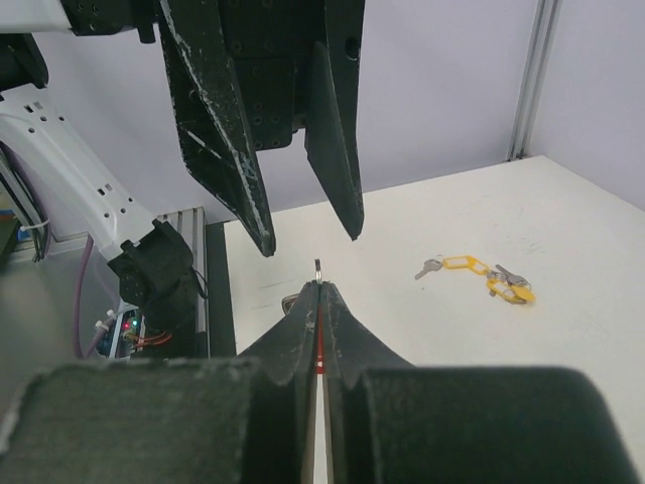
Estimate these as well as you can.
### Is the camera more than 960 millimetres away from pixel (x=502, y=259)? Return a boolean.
false

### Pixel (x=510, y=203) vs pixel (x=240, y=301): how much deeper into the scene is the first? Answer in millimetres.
around 139 millimetres

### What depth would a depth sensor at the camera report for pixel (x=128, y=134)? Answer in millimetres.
around 694 millimetres

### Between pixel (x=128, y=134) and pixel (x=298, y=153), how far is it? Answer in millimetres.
around 315 millimetres

